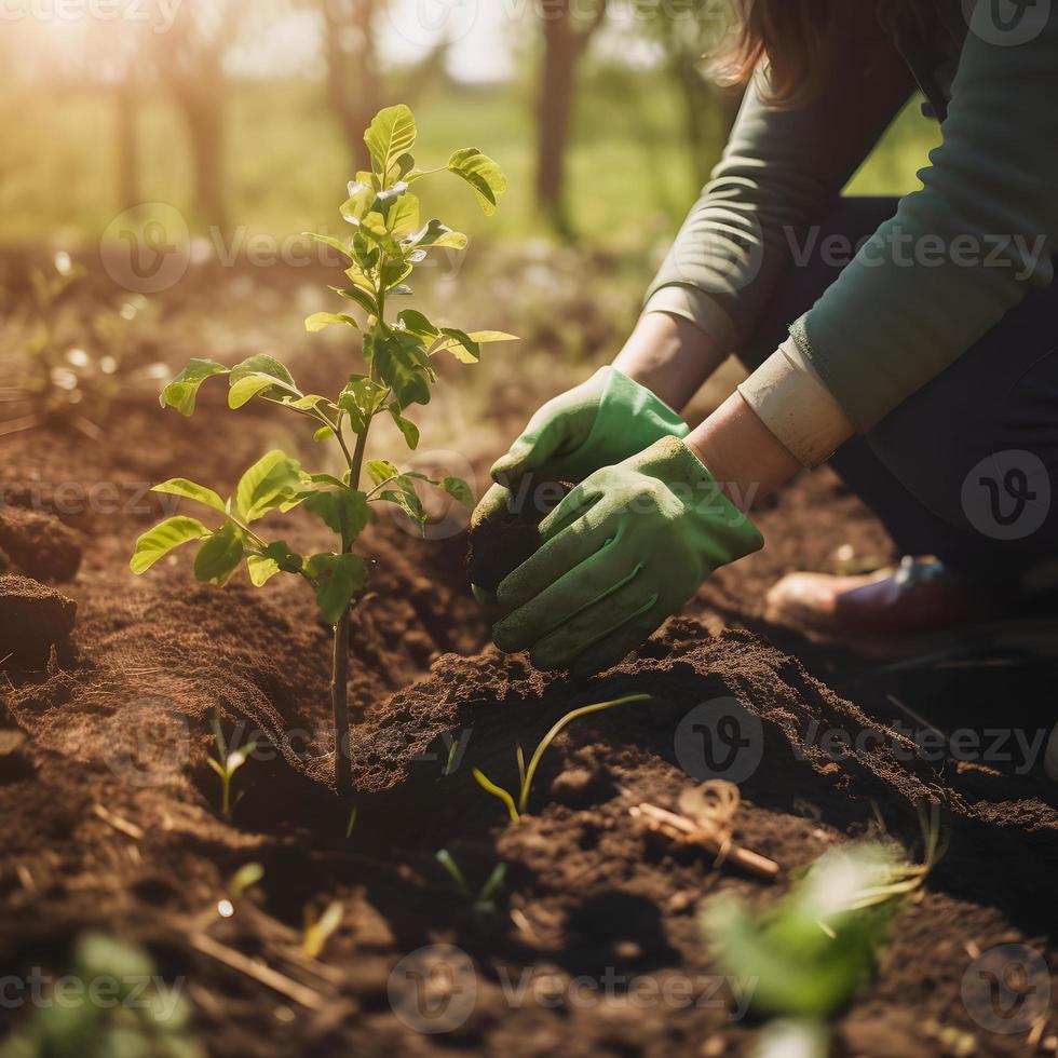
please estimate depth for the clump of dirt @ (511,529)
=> 41.2 in
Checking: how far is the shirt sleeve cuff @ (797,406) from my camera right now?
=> 40.4 in
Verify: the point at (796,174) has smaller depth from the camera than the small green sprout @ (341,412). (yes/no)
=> no
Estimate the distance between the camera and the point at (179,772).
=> 35.0 in
